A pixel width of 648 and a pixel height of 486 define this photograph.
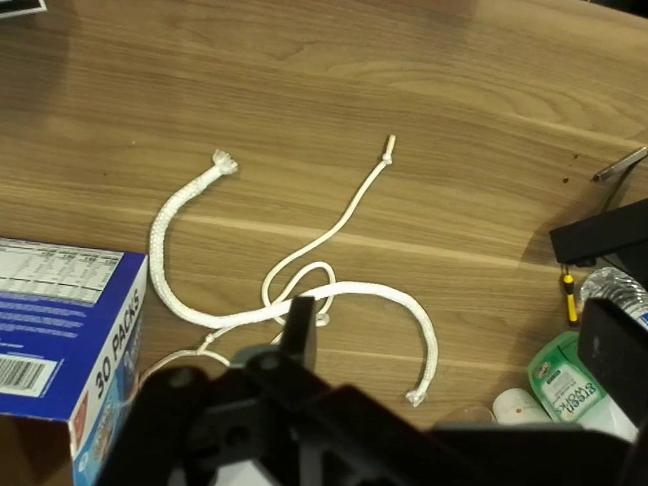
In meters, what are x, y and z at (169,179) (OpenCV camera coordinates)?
(-0.157, -0.065, 0.517)

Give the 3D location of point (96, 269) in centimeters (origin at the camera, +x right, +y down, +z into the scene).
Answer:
(-22.5, 2.6, 50.6)

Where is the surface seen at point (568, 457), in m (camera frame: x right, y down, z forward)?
(0.043, 0.038, 0.085)

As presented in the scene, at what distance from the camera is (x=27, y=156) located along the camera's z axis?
19.60 inches

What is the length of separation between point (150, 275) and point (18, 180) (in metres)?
0.155

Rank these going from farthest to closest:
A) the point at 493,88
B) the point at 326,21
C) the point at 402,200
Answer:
the point at 402,200
the point at 493,88
the point at 326,21

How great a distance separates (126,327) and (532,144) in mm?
463

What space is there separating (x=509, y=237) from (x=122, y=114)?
442mm

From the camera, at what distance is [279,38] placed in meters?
0.467

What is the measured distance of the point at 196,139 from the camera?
0.503m

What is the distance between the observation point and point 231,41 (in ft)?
1.528

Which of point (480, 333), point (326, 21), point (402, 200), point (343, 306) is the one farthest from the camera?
point (480, 333)

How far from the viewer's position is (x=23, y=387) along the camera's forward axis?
358 millimetres

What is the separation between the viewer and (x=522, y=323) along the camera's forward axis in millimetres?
649

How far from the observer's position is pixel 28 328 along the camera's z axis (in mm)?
414

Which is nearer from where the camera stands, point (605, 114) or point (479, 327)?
point (605, 114)

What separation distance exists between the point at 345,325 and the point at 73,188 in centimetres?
33.5

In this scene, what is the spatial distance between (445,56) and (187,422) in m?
0.470

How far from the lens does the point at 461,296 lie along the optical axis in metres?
0.618

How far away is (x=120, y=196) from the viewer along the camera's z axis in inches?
20.51

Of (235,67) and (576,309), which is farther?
(576,309)

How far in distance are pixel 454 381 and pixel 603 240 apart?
0.940 ft

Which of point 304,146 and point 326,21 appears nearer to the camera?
point 326,21
